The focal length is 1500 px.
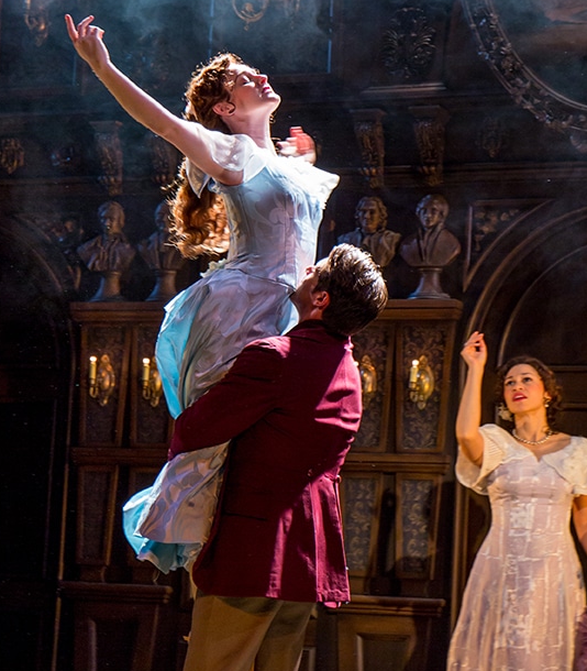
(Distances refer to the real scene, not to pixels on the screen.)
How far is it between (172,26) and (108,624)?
8.52 feet

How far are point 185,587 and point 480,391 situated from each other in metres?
1.52

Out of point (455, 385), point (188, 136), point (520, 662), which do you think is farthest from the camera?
point (455, 385)

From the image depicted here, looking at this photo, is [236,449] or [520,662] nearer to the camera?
[236,449]

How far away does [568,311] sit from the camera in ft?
19.7

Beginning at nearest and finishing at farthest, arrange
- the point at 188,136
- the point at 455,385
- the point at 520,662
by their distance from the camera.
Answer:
the point at 188,136
the point at 520,662
the point at 455,385

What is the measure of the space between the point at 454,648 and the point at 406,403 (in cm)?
113

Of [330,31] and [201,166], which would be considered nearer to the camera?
[201,166]

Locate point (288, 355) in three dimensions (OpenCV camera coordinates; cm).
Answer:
(-1, 4, 325)

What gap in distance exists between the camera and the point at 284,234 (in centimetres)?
344

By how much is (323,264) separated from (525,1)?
10.0ft

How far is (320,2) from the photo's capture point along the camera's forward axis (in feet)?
20.9

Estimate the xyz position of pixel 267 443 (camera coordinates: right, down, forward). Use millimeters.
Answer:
(-56, 235, 3255)

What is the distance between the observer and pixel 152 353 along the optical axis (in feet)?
20.9

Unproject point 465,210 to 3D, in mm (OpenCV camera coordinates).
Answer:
(704, -511, 6165)

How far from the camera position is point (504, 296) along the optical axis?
20.0 feet

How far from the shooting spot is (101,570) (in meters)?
6.38

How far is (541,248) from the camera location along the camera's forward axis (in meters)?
6.07

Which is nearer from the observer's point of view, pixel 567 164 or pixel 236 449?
pixel 236 449

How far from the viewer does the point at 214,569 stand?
3.22m

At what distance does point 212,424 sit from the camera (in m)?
3.20

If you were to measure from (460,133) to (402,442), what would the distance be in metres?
1.29

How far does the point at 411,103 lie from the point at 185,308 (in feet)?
9.70
